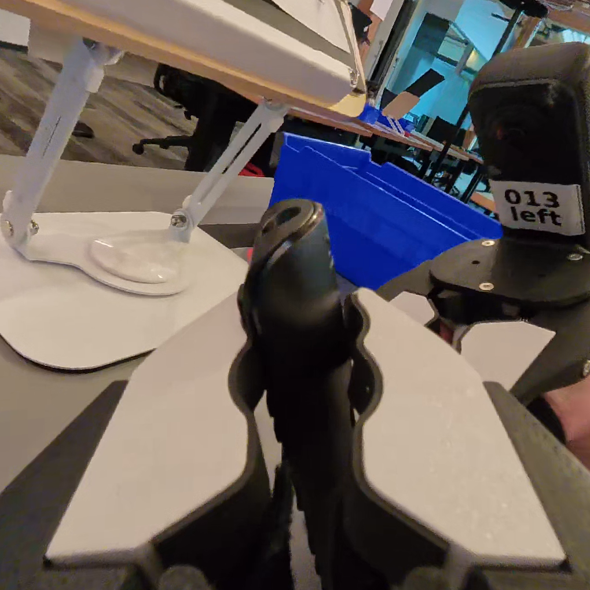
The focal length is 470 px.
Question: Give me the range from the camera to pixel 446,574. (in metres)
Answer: About 0.058 metres from the camera.

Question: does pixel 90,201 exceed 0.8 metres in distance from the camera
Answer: No

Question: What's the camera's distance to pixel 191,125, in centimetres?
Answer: Roughly 435.9 centimetres from the viewpoint.

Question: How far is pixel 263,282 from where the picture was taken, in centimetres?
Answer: The camera is 10.2 centimetres from pixel 263,282.

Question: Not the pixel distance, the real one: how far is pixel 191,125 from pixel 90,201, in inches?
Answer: About 166.6 inches apart.

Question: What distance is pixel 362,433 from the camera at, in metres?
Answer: It's roughly 0.079 metres from the lens.

